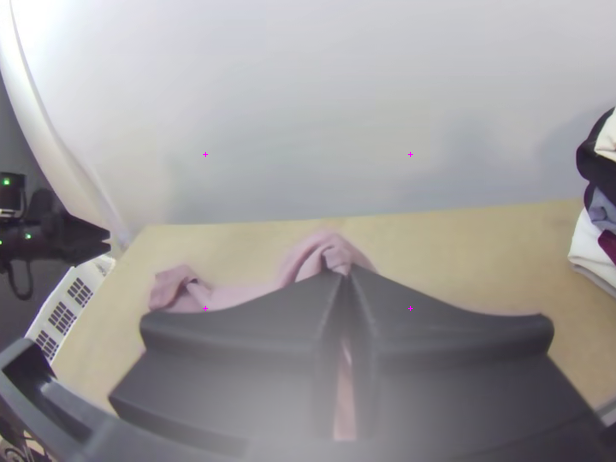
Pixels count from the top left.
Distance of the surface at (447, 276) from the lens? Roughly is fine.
Depth: 11 in.

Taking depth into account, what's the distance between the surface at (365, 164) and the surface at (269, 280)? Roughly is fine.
I'd say 9 in.

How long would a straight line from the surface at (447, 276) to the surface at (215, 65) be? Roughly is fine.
That's roughly 18 in.

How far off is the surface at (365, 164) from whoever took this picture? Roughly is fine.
That's 18 in.

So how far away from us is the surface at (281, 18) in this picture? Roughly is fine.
Somewhere near 13 in.

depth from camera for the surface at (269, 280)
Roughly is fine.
Roughly 15 in from the viewpoint.

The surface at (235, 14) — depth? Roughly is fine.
Around 13 in.

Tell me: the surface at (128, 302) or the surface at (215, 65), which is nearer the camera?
Pretty sure it's the surface at (215, 65).

